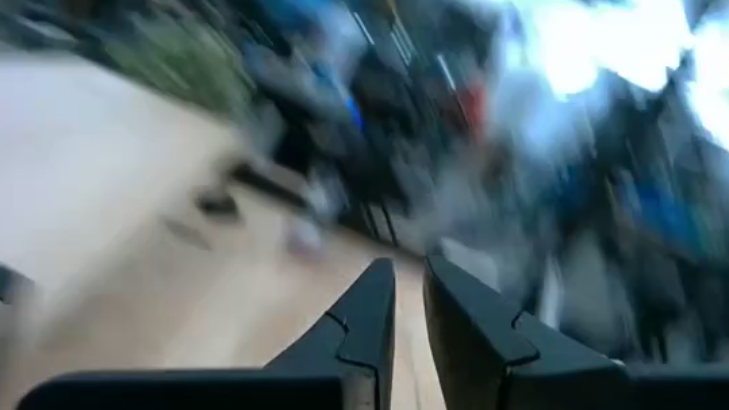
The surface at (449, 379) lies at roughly 8.3 centimetres from the camera.
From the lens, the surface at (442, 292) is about 8.7 centimetres away.
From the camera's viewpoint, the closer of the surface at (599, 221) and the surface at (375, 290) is the surface at (375, 290).
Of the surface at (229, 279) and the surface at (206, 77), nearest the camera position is the surface at (229, 279).
